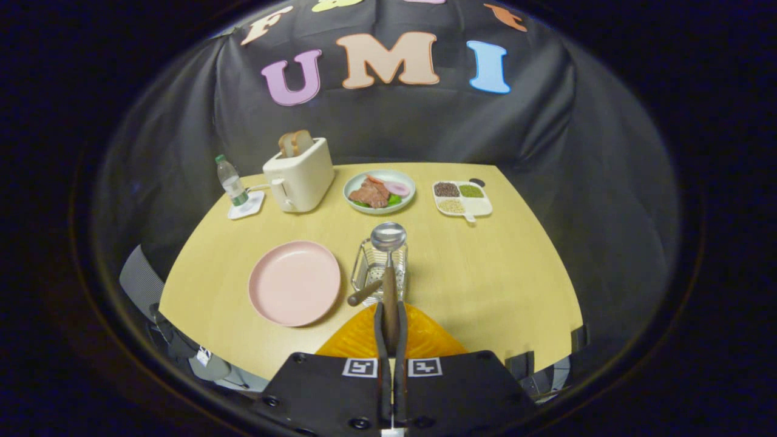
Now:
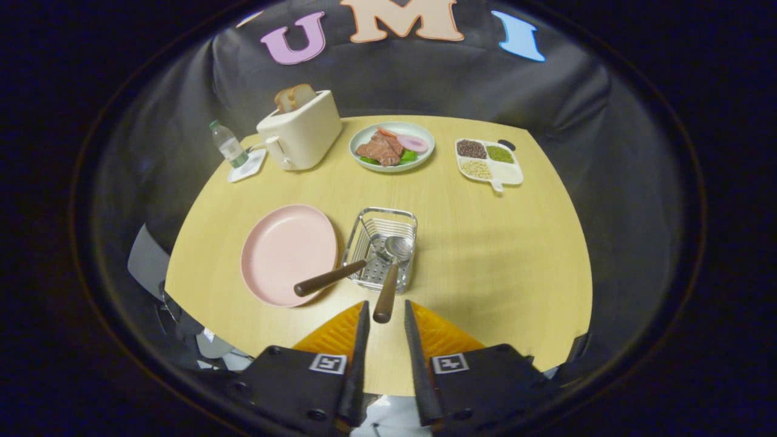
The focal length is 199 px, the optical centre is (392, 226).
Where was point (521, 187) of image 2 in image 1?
[491, 216]
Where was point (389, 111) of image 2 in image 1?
[375, 159]
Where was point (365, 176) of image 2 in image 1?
[358, 218]
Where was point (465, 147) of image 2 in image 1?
[441, 188]
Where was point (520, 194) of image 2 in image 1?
[491, 222]
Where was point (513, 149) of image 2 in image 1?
[483, 185]
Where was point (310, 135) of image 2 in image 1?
[309, 180]
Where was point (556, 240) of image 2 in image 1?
[529, 255]
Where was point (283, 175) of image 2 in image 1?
[283, 216]
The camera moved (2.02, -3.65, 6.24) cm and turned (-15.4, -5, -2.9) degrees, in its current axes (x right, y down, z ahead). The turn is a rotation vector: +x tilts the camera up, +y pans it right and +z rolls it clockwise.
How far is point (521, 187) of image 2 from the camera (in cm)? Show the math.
Same point in image 1: (491, 216)
Lens distortion: too large to triangulate
Depth ≈ 38.0 cm
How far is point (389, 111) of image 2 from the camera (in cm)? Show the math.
Same point in image 1: (375, 159)
Lens distortion: too large to triangulate
Depth ≈ 62.8 cm
